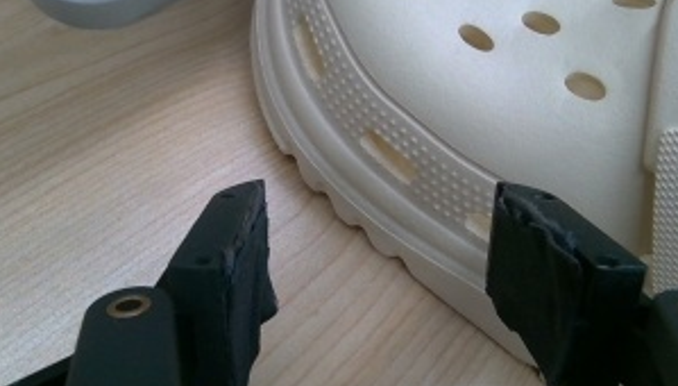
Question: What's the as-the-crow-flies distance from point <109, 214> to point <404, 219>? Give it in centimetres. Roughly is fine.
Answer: About 9 cm

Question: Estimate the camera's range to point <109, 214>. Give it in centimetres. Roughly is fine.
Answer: About 15 cm

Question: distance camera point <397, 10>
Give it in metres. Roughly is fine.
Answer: About 0.13 m

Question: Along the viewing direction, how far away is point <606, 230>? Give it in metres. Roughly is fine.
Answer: About 0.11 m

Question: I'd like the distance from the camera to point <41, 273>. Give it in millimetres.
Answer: About 134 mm

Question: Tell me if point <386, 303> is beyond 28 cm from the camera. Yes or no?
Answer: No

